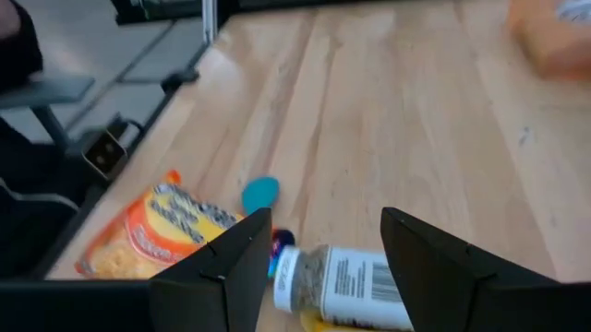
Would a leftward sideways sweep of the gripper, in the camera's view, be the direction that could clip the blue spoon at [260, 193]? yes
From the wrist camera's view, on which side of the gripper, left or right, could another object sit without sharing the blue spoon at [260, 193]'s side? right
